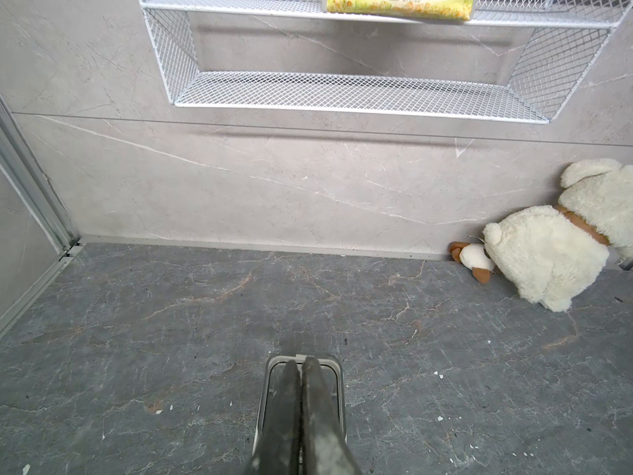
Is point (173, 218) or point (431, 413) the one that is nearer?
point (431, 413)

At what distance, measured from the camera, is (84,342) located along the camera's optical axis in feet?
1.227

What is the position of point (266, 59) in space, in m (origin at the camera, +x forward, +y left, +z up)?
(0.361, 0.071, 0.234)

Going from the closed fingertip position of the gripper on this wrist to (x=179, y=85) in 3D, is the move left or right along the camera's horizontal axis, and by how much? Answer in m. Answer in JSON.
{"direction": "left", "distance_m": 0.156}

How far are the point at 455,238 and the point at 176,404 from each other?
1.801 ft

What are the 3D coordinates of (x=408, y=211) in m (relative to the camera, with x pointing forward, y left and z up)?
(0.520, -0.175, 0.048)

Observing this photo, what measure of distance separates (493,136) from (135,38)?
1.801 ft

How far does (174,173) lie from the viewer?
46.7cm

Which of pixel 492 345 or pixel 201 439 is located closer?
pixel 201 439

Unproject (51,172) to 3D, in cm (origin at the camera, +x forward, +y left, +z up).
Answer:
(46.7, 49.7, 11.3)

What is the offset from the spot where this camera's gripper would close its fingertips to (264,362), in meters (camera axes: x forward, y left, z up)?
(0.281, 0.070, -0.118)

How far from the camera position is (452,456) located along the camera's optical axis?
32.2 cm

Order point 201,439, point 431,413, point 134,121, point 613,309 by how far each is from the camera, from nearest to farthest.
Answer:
point 201,439 < point 431,413 < point 134,121 < point 613,309

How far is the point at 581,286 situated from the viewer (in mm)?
443

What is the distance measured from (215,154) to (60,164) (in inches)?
11.55

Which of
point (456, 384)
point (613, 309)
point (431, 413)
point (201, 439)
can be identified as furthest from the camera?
point (613, 309)

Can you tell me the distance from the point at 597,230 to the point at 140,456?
26.44 inches

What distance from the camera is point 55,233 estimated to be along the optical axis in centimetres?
51.4

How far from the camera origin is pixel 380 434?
329 millimetres

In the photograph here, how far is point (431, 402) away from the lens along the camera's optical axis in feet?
1.179

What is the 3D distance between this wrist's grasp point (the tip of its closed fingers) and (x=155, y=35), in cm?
31.6

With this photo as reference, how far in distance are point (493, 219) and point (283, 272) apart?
41.4 centimetres

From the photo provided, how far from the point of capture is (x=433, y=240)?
22.19 inches

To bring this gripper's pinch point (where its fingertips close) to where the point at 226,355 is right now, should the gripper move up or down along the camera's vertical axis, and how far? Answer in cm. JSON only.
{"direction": "down", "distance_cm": 11.0}

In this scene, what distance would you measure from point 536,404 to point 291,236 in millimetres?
438

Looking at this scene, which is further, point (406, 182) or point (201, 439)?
point (406, 182)

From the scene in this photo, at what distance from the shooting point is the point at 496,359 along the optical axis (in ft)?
1.343
